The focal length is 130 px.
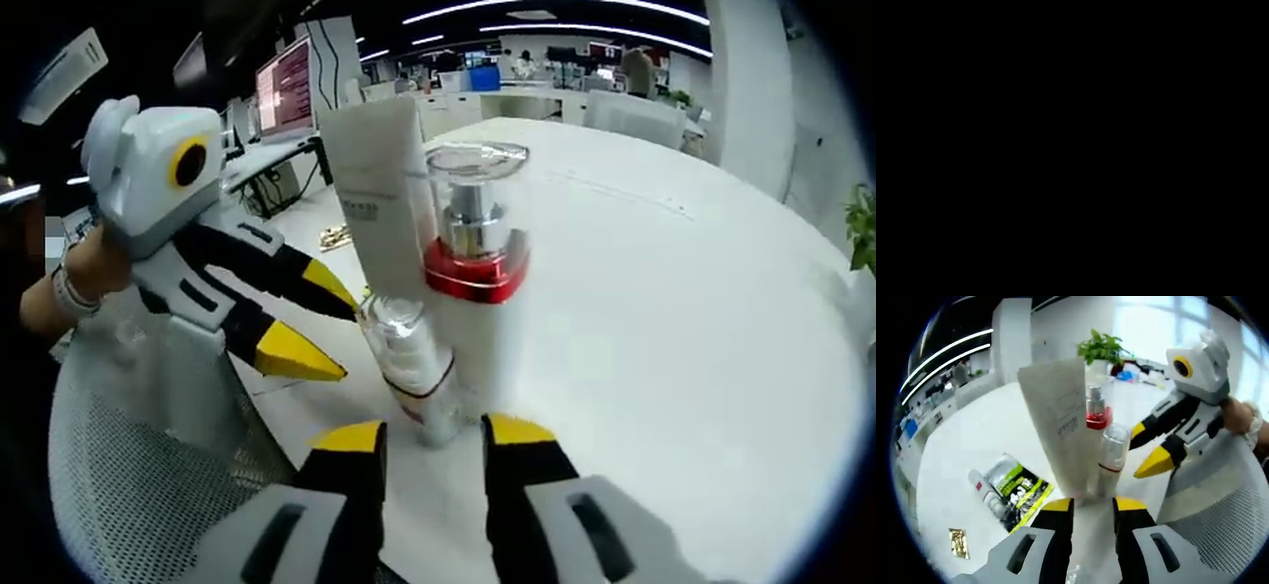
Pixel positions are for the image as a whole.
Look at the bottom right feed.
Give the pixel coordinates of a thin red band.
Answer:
(1109,468)

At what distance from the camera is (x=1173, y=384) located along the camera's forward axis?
0.92m

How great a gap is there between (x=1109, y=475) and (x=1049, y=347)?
3210mm

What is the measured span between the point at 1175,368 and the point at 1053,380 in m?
0.14

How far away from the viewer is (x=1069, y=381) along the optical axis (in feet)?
0.25

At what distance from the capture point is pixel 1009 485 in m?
0.19

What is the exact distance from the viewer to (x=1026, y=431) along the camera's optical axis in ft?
1.06

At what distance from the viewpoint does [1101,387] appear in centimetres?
11.0

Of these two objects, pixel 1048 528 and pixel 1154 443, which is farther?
pixel 1154 443

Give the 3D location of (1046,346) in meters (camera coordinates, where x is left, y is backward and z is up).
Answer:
(0.984, -2.222, 2.298)

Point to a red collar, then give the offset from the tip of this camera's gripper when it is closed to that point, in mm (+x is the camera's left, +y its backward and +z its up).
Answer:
(1097, 413), offset (-11, -1, 81)

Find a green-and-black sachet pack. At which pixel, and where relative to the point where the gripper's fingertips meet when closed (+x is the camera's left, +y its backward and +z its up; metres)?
(1019,491), offset (0.118, -0.064, -0.032)

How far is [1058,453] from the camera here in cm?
9.2

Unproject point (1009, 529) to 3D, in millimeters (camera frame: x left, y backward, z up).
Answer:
(123, -136, -134)

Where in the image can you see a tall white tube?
(1058, 425)

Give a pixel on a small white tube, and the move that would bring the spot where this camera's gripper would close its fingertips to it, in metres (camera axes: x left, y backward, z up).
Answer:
[983, 491], offset (0.174, -0.024, -0.029)

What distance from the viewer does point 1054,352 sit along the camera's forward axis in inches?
89.34

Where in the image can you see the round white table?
[974,434]

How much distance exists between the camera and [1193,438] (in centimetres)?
9.7

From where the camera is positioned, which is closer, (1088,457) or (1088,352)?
(1088,457)

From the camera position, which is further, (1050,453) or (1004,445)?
(1004,445)

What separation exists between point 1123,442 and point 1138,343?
7.453 ft

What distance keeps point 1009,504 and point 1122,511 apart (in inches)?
7.40
